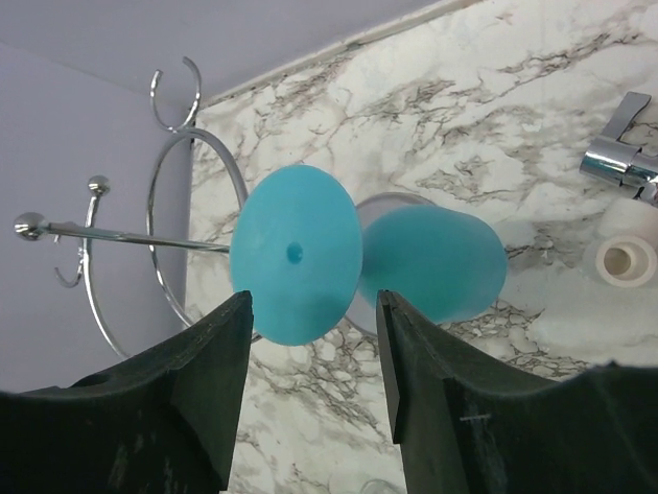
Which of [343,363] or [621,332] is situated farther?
[343,363]

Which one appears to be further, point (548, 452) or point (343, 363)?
point (343, 363)

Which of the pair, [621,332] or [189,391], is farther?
[621,332]

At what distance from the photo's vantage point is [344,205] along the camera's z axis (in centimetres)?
15.5

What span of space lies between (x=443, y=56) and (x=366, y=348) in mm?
304

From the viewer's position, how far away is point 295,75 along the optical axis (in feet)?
1.741

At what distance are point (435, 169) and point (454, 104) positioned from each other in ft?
0.208

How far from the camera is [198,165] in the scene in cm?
65.2

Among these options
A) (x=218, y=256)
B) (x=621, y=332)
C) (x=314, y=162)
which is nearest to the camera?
(x=621, y=332)

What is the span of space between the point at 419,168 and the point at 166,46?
36.4 centimetres

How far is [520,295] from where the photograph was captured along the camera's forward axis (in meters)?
0.337

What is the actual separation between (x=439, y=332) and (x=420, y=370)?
0.016 m

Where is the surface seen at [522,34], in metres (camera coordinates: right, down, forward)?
(0.169, -0.185, 0.353)

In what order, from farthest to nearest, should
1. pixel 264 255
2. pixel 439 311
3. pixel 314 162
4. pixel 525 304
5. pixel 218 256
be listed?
1. pixel 218 256
2. pixel 314 162
3. pixel 525 304
4. pixel 439 311
5. pixel 264 255

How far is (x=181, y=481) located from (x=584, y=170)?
1.067ft

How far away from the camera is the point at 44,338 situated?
1.788 feet

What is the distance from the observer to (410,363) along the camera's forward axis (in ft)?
0.325

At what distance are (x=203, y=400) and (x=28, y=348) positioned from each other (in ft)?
1.887

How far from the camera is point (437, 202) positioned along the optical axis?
1.284 ft

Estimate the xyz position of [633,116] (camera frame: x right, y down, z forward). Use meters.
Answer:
(0.219, -0.094, 0.290)

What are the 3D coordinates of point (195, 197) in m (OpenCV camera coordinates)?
(-0.211, -0.078, 0.650)

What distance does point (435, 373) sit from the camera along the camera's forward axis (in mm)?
77

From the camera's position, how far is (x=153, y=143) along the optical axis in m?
0.668
